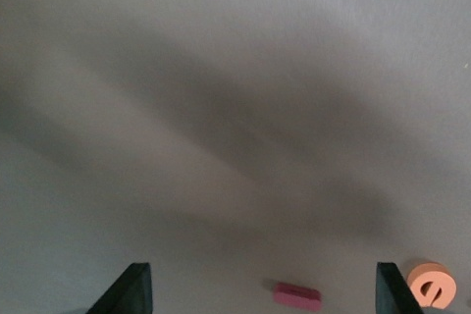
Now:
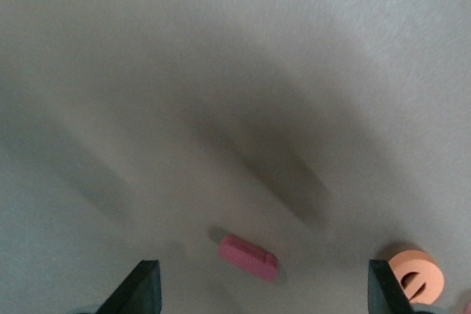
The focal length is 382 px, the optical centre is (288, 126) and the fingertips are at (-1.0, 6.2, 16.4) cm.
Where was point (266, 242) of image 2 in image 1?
[310, 281]
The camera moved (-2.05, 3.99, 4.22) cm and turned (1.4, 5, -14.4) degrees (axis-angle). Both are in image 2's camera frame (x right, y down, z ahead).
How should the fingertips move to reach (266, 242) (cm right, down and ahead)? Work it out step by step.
Match in image 1: (310, 281)
Lens distortion: small
Corrected for the turn = (310, 281) rotated by (-1.4, -5, 14.4) degrees = (236, 289)
Shift in y = 289 − 242 = 47 px
Pixels from centre = 289 − 126 = 163 px
Depth = (focal length × move down − pixels from centre × move ahead) / shift = (382 × 3.99 − 163 × 4.22) / 47 = (1524.18 − 687.86) / 47 = 836.32 / 47 = 17.8 cm
Right of the camera = (x − centre x) × depth / focal length = (266 − 288) × 17.8 / 382 = -1.0 cm
Down from the camera = (y − centre y) × depth / focal length = (242 − 126) × 17.8 / 382 = 5.4 cm
Offset = (right, down, depth) − fingertips = (-1.0, 5.4, 17.8) − (-1.0, 6.2, 16.4) = (0.0, -0.8, 1.4) cm
Between the fingers? maybe
